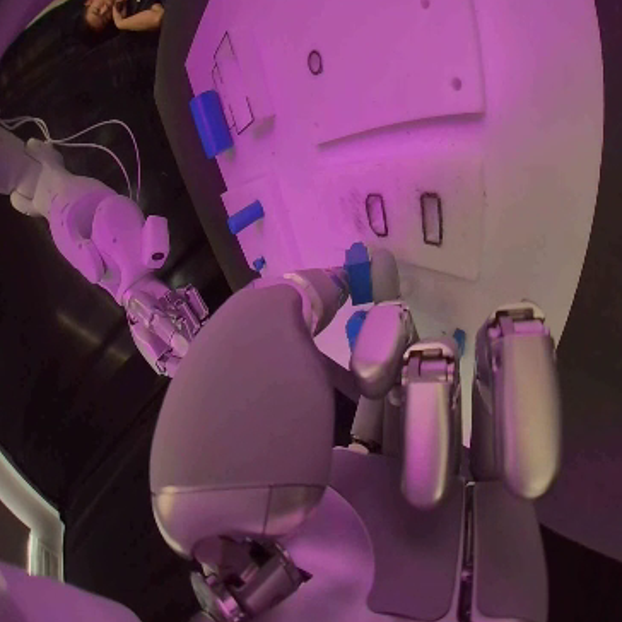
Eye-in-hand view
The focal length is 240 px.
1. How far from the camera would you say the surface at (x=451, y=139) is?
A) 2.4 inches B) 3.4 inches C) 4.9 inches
B)
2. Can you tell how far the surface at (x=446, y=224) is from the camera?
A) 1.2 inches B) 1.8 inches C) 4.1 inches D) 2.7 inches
C)
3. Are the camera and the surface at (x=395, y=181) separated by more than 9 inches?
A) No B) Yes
A)
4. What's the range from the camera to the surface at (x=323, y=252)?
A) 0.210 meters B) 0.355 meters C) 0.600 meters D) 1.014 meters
A)
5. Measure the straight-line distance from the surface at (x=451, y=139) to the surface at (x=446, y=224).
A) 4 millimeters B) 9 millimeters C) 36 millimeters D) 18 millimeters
C)
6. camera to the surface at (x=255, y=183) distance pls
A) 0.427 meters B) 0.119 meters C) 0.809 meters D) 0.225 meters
D)
